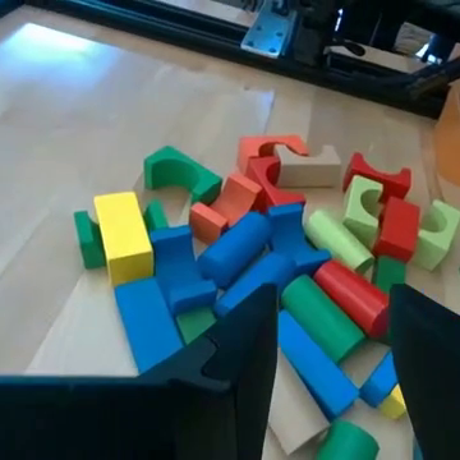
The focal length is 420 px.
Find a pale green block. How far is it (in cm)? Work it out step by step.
Pixel: (441, 219)
Edges: (420, 229), (451, 242)
Apparent size = sqrt((451 - 420)**2 + (242 - 229)**2) = 34 px
True size ~ 2.9 cm
Depth = focal length * true size / apparent size = 420 * 2.9 / 34 = 35.8 cm
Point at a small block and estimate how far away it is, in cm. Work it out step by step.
Pixel: (174, 170)
Edges: (145, 163), (220, 185)
Apparent size = sqrt((220 - 145)**2 + (185 - 163)**2) = 78 px
True size ~ 6.5 cm
Depth = focal length * true size / apparent size = 420 * 6.5 / 78 = 35.0 cm
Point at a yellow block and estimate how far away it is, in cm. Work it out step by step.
Pixel: (125, 242)
Edges: (103, 241), (145, 232)
Apparent size = sqrt((145 - 103)**2 + (241 - 232)**2) = 43 px
True size ~ 2.8 cm
Depth = focal length * true size / apparent size = 420 * 2.8 / 43 = 27.3 cm
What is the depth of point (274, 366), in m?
0.09
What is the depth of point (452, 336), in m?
0.07
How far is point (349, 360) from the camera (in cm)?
29.2
